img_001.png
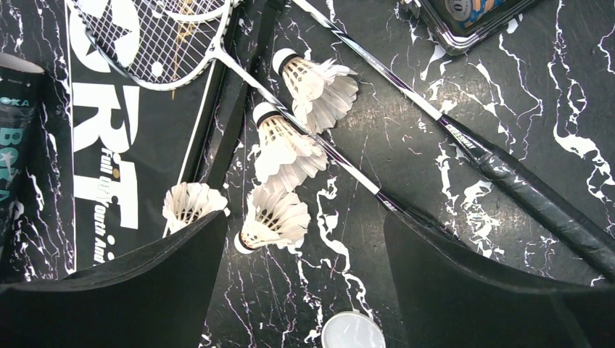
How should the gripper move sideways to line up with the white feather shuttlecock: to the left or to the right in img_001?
left
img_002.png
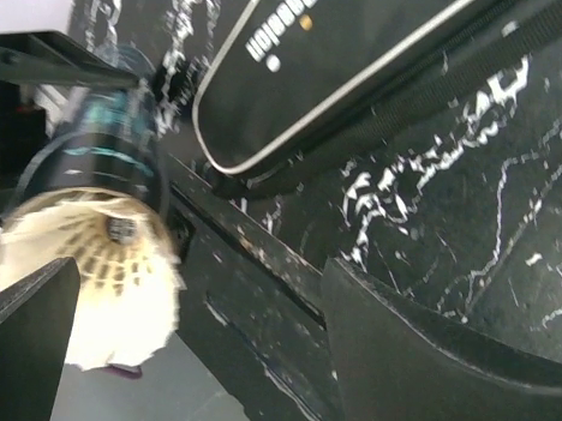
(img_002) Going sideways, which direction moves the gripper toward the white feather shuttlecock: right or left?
left
